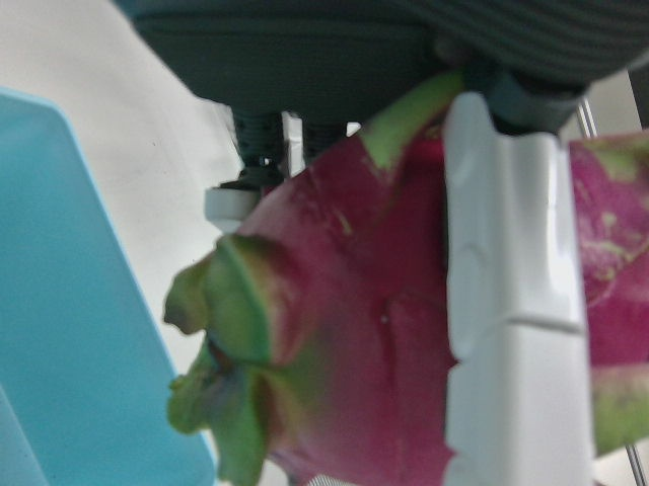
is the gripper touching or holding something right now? yes, it is
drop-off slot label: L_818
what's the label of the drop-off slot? L_818
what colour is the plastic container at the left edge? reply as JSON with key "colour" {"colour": "light blue"}
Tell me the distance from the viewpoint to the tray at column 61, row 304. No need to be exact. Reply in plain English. From where the picture was taken, the tray at column 61, row 304 is about 0.29 m away.
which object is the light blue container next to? the dragon fruit
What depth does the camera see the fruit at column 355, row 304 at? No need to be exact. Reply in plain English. The estimated depth of the fruit at column 355, row 304 from the camera is 0.08 m.
